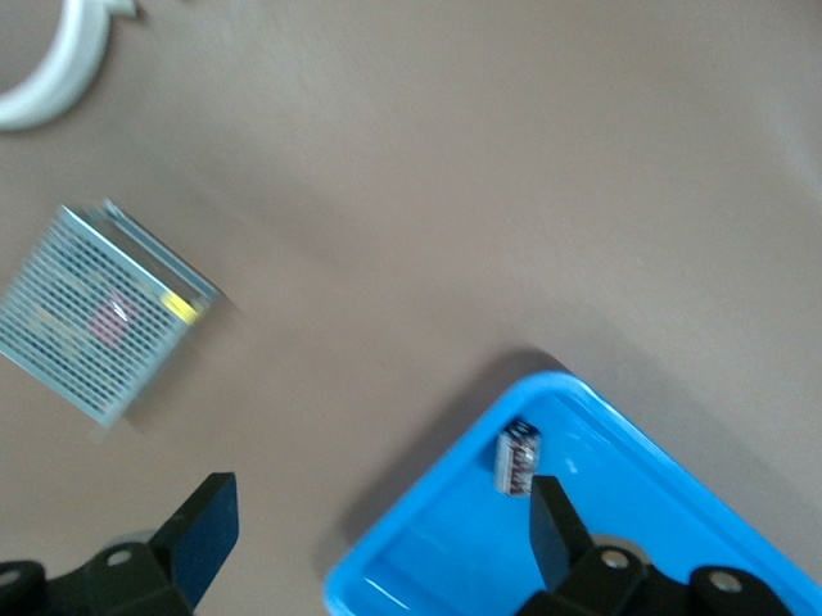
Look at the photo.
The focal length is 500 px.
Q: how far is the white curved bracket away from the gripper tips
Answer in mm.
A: 326 millimetres.
